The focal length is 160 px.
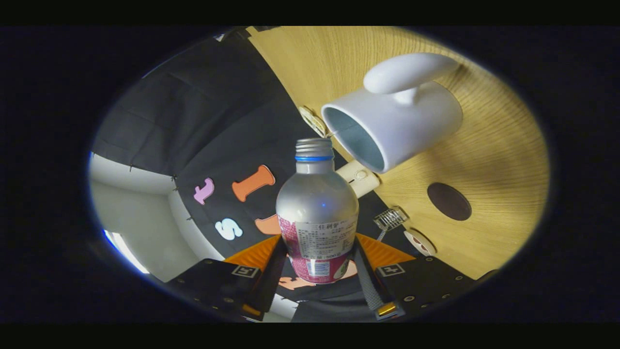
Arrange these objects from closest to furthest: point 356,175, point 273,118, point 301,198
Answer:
point 301,198 < point 356,175 < point 273,118

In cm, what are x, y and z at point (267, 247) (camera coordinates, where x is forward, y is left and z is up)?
(11.0, 3.6, -6.0)

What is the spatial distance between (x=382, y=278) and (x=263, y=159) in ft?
2.505

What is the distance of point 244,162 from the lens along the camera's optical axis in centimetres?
75.7

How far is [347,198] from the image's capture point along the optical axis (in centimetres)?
10.1

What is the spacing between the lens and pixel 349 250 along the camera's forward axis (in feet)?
0.377

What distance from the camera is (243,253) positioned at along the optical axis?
9.8 cm

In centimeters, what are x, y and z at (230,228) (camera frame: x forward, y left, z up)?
(79.8, 48.5, -31.5)

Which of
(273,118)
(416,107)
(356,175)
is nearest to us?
(416,107)

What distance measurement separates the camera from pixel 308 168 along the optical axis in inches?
4.01

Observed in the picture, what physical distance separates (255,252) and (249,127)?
0.788m

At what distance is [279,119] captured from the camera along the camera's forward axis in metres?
0.715

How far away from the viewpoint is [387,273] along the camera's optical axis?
6.5 cm

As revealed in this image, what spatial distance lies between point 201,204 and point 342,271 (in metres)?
1.007

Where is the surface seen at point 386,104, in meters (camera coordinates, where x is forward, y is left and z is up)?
(0.068, -0.038, 0.046)

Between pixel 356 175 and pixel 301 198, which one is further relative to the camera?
pixel 356 175

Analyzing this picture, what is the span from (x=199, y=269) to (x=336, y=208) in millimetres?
98

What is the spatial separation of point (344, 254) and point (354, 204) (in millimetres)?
49

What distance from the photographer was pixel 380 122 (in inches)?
2.73

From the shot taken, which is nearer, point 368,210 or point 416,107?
point 416,107

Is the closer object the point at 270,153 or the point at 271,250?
the point at 271,250

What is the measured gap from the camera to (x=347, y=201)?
3.95 inches

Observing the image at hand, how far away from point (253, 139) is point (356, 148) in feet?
2.407
